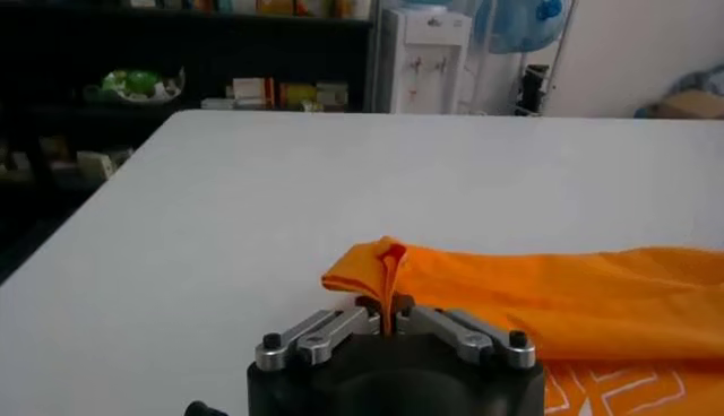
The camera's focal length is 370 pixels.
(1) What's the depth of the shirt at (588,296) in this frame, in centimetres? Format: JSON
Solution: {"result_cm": 27.8}
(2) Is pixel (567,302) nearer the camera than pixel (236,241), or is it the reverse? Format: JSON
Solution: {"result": "pixel (567,302)"}
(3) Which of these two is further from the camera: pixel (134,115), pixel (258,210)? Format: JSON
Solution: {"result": "pixel (134,115)"}
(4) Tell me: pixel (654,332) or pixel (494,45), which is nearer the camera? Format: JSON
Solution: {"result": "pixel (654,332)"}
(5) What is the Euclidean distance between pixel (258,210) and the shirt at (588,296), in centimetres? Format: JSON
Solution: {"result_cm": 29.2}
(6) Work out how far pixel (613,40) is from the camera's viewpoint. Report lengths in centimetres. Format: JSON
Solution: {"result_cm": 190.8}
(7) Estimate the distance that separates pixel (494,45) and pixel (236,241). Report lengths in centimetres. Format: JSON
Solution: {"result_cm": 158.1}
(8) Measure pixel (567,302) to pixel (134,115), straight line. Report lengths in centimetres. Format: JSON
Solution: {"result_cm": 171.1}
